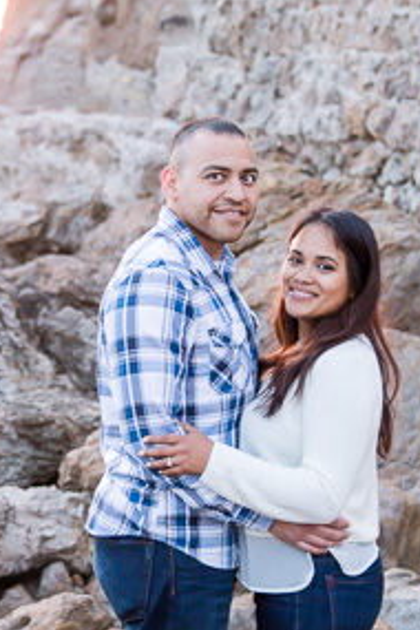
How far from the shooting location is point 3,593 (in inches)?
234

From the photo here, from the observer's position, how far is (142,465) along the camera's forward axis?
3003 mm

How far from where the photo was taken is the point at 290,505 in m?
2.91

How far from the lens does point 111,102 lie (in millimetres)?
20113

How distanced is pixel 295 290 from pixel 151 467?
54 cm

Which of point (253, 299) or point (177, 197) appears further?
point (253, 299)

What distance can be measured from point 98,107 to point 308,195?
11366mm

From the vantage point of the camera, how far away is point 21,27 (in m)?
33.4

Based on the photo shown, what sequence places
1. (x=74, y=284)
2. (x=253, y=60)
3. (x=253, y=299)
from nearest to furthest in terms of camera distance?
(x=253, y=299)
(x=74, y=284)
(x=253, y=60)

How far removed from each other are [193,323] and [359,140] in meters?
6.90

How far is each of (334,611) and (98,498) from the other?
1.89 ft

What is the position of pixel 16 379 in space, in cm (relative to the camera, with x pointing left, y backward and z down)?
(119, -853, 40)

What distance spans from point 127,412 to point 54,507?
322 cm

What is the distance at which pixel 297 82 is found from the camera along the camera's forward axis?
1138 centimetres

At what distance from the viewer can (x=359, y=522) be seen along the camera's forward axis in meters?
3.06

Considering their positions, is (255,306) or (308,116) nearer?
(255,306)

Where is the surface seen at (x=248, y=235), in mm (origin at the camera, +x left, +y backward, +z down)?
(-253, -9348, -527)

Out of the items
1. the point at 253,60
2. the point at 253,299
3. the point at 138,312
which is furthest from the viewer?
the point at 253,60

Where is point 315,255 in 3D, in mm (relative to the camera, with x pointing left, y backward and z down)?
(-232, -3145, -132)

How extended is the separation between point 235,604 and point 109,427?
251 cm

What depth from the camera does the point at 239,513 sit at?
3.00 metres

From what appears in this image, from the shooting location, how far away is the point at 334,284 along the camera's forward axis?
3120mm

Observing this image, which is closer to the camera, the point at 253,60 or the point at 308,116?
the point at 308,116
